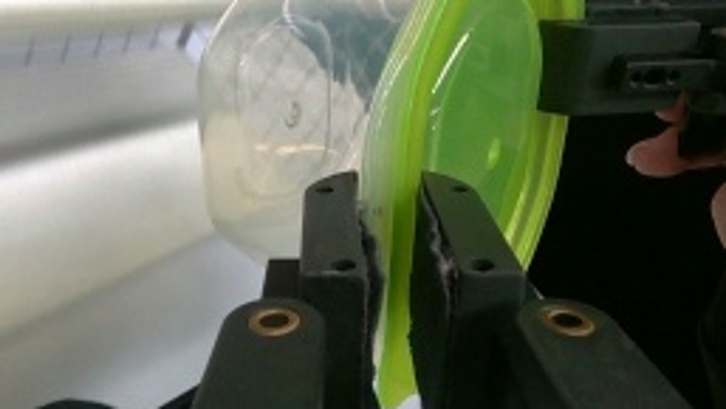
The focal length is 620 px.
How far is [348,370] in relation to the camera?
78 millimetres

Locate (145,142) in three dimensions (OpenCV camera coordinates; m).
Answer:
(-0.141, -0.040, 0.390)

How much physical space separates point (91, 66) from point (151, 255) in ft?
0.493

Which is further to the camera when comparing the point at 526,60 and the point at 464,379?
the point at 526,60

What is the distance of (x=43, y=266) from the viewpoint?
0.301 metres

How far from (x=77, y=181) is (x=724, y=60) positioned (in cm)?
31.5

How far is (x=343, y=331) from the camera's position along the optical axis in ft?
0.255

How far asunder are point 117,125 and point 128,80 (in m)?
0.047

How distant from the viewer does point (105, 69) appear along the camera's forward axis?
0.411 m

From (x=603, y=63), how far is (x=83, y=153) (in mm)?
300

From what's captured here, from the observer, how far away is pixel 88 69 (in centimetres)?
40.1

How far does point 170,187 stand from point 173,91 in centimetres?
9.3

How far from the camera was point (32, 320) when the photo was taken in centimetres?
28.4

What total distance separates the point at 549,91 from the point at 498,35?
2.4cm

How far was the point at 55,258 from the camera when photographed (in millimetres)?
307

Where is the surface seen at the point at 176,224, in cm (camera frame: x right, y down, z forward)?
(-11.4, 1.2, 36.7)

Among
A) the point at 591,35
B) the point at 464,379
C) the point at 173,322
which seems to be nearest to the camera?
the point at 464,379

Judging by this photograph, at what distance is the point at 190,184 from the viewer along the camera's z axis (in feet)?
1.291

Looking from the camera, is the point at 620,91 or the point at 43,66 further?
the point at 43,66

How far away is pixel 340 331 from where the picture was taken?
78 mm

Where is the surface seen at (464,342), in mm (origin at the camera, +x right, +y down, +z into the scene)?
(12, 17, 75)

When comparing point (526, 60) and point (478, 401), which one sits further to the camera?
point (526, 60)

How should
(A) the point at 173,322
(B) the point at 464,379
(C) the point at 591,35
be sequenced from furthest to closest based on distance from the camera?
1. (A) the point at 173,322
2. (C) the point at 591,35
3. (B) the point at 464,379
